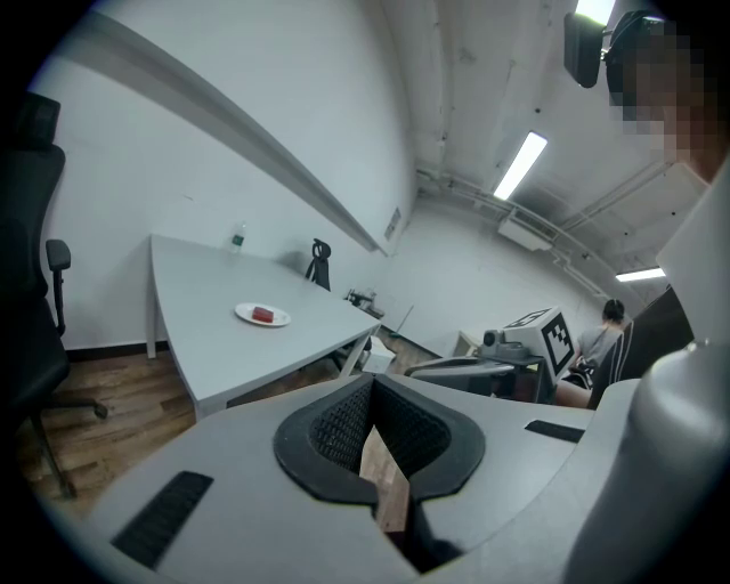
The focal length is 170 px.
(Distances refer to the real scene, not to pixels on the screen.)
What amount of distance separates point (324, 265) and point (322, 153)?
933mm

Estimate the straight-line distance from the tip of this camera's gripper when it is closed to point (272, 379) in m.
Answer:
0.319

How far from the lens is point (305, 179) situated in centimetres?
118.4

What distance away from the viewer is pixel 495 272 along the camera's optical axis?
9.301ft

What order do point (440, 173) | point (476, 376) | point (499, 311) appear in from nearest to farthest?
point (476, 376)
point (440, 173)
point (499, 311)

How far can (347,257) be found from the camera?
92.98 inches

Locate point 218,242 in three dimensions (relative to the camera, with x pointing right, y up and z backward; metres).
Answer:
(-0.920, 0.305, -0.857)

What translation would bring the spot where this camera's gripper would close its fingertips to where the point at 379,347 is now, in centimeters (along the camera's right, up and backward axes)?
(13.4, -58.7, -180.8)

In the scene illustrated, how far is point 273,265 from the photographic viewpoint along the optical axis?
3.831 feet

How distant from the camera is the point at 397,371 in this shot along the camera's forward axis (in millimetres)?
2123

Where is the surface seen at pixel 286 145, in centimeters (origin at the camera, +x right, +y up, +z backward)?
(-46.9, 85.9, -78.1)

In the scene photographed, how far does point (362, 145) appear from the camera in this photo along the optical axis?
1293 millimetres

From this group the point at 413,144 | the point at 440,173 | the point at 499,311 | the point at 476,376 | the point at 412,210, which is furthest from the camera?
the point at 412,210

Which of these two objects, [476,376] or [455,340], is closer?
[476,376]

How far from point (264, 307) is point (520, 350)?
62.2cm

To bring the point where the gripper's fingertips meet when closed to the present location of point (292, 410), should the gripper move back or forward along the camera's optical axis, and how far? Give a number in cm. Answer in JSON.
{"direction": "back", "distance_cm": 4.6}

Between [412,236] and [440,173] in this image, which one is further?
[412,236]

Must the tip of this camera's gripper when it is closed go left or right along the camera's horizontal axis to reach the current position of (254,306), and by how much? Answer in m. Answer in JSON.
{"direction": "left", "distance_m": 0.363}

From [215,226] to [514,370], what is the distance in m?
1.319

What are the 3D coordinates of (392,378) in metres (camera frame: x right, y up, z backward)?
(0.016, -0.054, -0.099)

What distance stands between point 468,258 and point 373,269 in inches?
72.79

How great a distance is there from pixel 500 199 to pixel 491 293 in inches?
67.36

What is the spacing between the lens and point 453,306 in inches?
121.38

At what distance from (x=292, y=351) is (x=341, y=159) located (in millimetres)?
1467

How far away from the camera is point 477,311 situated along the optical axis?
9.611ft

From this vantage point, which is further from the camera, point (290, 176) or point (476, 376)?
point (290, 176)

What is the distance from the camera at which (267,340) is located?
39.3cm
